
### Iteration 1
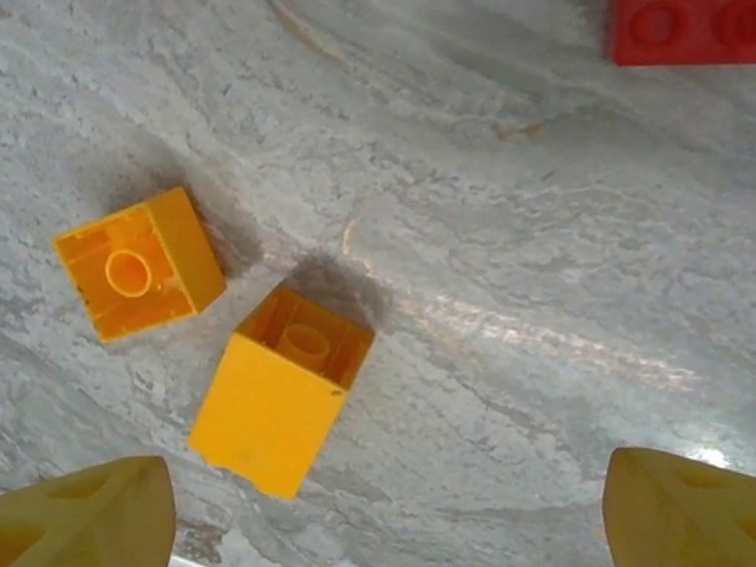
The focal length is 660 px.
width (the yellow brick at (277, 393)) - 3.1 centimeters
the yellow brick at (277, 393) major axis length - 4.9 centimeters

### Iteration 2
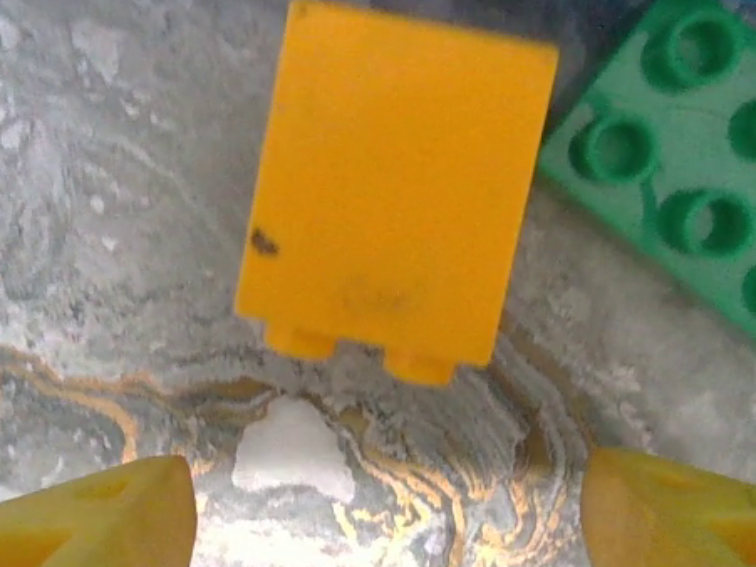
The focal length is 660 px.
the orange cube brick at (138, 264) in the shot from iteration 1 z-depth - 17.1 centimeters
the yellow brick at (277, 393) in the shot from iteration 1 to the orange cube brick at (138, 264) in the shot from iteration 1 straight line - 5.1 centimeters
